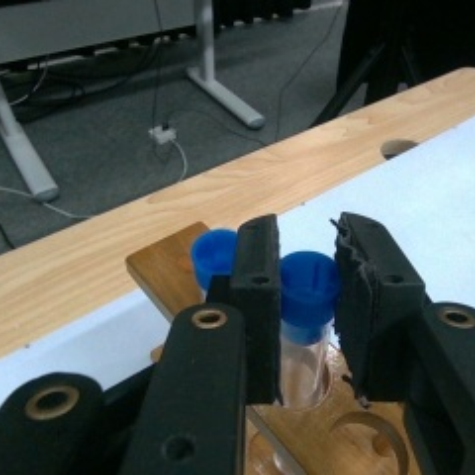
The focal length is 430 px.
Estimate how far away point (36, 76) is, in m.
1.70
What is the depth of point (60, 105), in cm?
160.5
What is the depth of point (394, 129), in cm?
44.5
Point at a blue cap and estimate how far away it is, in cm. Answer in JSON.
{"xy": [309, 268], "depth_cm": 9.7}
